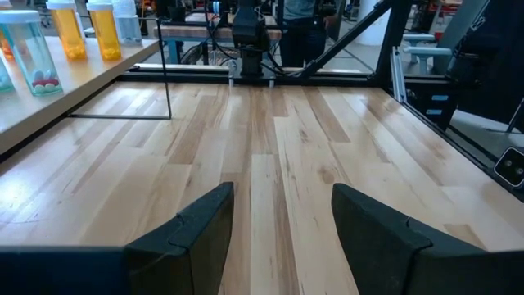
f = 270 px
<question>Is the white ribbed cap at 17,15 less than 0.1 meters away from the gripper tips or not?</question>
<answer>No</answer>
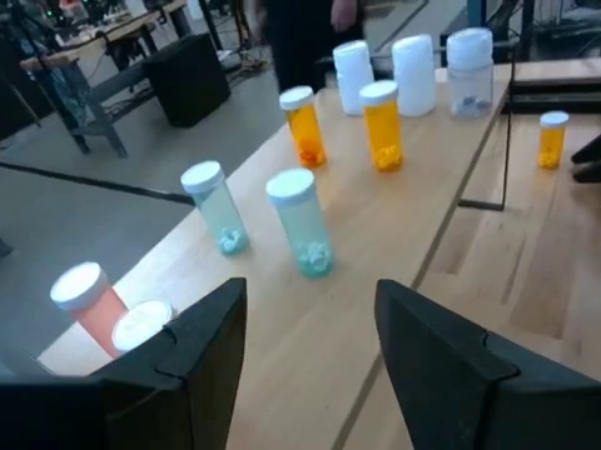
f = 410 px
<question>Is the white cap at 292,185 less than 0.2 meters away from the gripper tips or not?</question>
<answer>Yes</answer>
